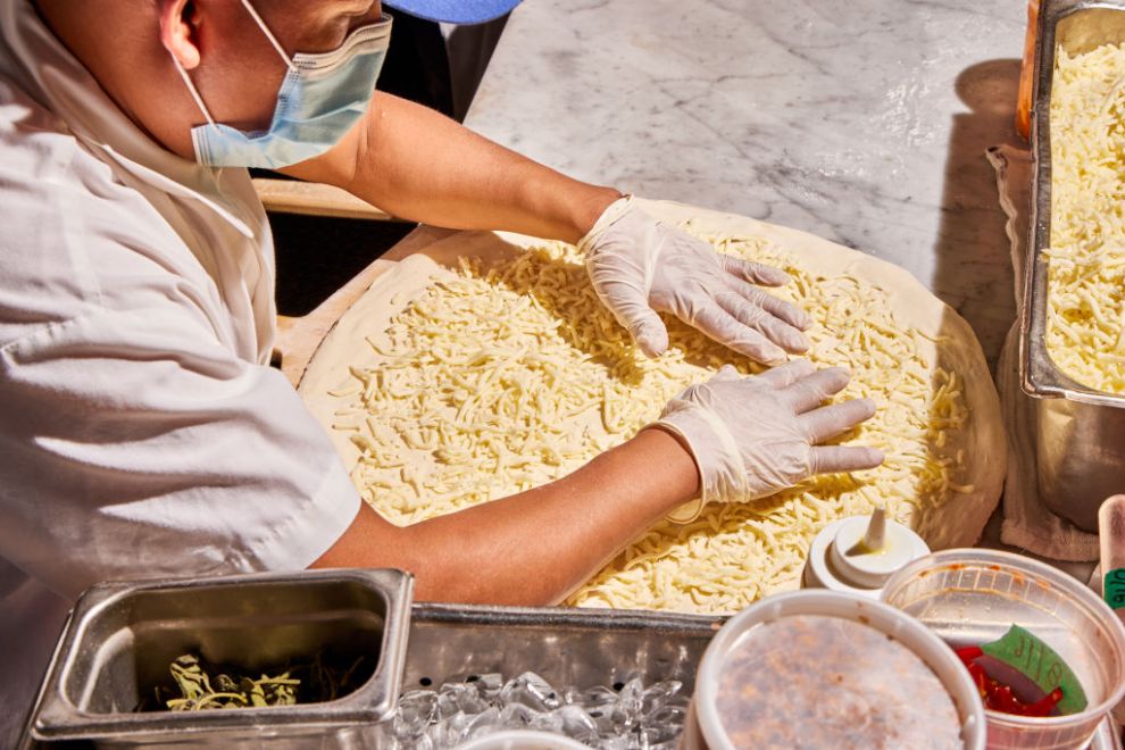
Do you think the white latex glove @ (766,432) or the white squeeze bottle is closer to the camera? Answer: Going with the white squeeze bottle.
What distance is there between the white latex glove @ (766,432) and the white squeeze bottle @ (860,553)? Roughly is fine. Answer: About 0.21 meters.
What is the distance between the camera and the point at (47,375)? Roughly is fine. Answer: Estimated at 0.87 meters.
What's the depth to the point at (26,315)? Roughly is fine. Answer: Roughly 0.87 meters.
